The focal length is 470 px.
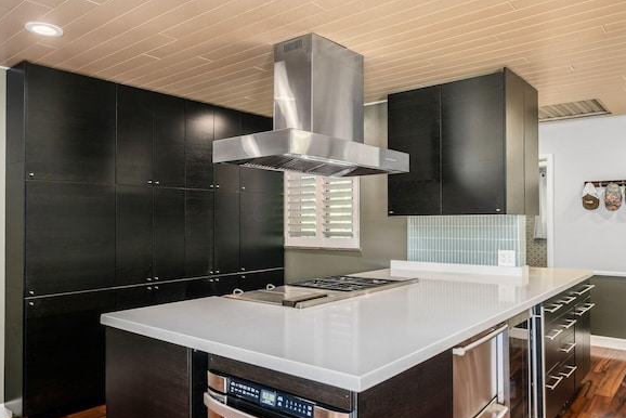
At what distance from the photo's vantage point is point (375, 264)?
4092 mm

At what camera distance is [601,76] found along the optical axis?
126 inches

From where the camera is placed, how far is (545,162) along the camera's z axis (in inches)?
194

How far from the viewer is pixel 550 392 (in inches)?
102

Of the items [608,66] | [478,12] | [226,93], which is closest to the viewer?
[478,12]

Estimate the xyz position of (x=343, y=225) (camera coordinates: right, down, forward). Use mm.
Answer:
(285, 154, 4314)

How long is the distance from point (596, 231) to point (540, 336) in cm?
267

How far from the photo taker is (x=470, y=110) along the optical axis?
3.21 m

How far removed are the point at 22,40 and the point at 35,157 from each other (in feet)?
2.40

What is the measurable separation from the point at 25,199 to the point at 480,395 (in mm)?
2815

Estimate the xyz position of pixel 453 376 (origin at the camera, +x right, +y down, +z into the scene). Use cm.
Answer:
(52, 62, 172)

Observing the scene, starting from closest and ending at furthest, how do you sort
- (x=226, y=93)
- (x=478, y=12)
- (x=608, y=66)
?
(x=478, y=12) < (x=608, y=66) < (x=226, y=93)

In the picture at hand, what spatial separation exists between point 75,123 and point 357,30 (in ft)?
6.65

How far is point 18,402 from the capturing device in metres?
2.96

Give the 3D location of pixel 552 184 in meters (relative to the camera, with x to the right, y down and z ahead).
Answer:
(2.49, -0.25, 4.83)

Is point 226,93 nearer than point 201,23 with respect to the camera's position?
No

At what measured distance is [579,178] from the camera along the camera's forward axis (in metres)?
4.67

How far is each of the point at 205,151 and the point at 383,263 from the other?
5.93ft

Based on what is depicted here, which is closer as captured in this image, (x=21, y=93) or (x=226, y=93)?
(x=21, y=93)

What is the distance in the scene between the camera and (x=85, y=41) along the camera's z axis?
265cm

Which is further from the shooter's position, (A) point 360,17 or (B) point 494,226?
(B) point 494,226

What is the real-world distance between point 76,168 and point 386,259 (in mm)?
2476

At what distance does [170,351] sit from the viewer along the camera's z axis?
1.70 m
